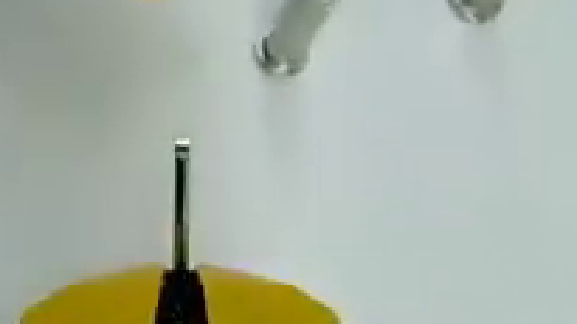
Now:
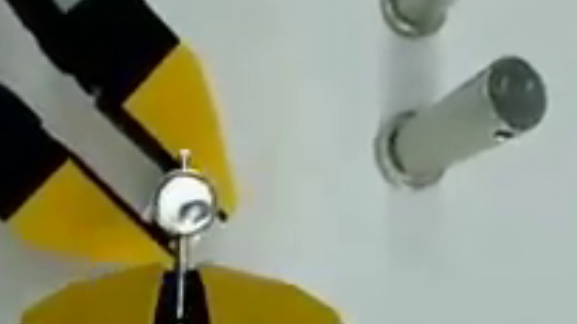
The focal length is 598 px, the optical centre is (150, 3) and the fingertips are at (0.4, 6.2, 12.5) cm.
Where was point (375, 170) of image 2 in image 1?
[445, 5]
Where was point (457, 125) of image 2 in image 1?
out of view
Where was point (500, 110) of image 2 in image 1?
out of view
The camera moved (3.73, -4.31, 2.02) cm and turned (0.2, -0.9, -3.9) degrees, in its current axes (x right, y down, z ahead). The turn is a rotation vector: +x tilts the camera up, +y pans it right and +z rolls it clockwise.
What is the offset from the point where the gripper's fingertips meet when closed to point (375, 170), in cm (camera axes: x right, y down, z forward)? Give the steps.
In image 1: (445, 5)
Lens distortion: significant, but it mostly cancels in the depth
Without the rotation = (445, 5) rotated by (-0.2, 0.9, 3.9) degrees = (456, 28)
Parallax in y = 28 - 170 = -142 px
Pixels from centre = 28 - 3 = 25 px
Depth = (focal length × move down - pixels from centre × move ahead) / parallax = (598 × (-4.31) - 25 × 2.02) / (-142) = (-2577.38 - 50.5) / (-142) = -2627.88 / (-142) = 18.5 cm
Right of the camera ≈ 7.5 cm
Down from the camera ≈ 5.6 cm
Offset = (right, down, depth) - fingertips = (7.5, 5.6, 18.5) - (0.4, 6.2, 12.5) = (7.1, -0.6, 6.0) cm
Between the fingers? no
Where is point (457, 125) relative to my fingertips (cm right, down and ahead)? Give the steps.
In image 1: out of view, so can't triangulate
Estimated depth ≈ 13.9 cm
Right of the camera ≈ 8.0 cm
Down from the camera ≈ 3.2 cm
Offset = (right, down, depth) - fingertips = (8.0, 3.2, 13.9) - (0.4, 6.2, 12.5) = (7.6, -3.0, 1.4) cm
Between the fingers? no
